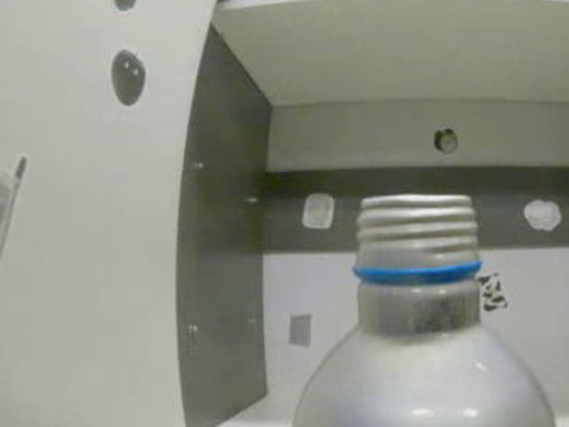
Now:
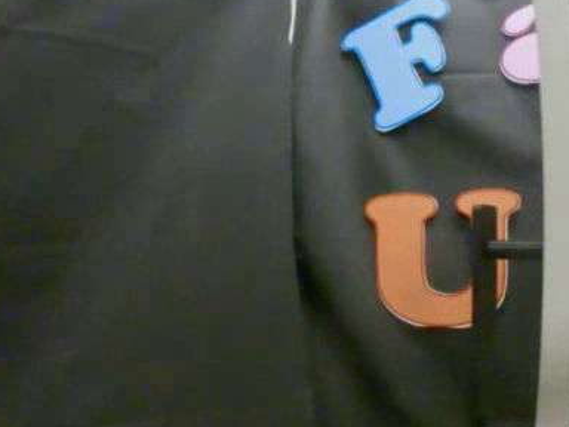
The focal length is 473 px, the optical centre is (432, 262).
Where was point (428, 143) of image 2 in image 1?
hidden
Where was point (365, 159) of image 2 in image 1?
hidden
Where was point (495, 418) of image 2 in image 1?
out of view
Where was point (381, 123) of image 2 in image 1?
hidden
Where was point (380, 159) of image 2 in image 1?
hidden
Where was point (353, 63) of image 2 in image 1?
hidden
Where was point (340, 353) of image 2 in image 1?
hidden
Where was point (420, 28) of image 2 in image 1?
hidden
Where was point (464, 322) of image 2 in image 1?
hidden
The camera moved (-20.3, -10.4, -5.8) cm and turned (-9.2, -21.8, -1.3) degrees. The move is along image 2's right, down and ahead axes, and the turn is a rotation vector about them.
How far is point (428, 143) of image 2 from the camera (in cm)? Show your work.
Match in image 1: hidden, so can't triangulate
Depth by eye ≈ 97.7 cm
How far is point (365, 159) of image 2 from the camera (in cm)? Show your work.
Match in image 1: hidden, so can't triangulate
Depth by eye ≈ 101.7 cm
